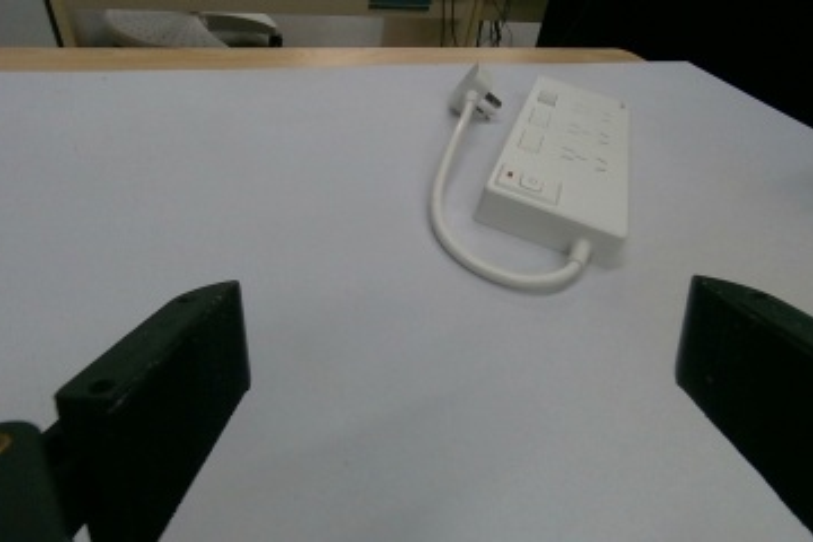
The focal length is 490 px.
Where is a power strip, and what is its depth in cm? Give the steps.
Location: (556, 188)
Edge pixels: (504, 147), (626, 188)
Apparent span = √((626 - 504)² + (188 - 147)²) = 129 px
Physical span ≈ 8.3 cm
Depth = focal length · physical span / apparent span = 490 · 8.3 / 129 = 31.5 cm
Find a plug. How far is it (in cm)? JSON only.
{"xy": [475, 82], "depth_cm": 38.1}
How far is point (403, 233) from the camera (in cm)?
27.9
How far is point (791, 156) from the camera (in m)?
0.472
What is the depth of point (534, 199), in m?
0.282
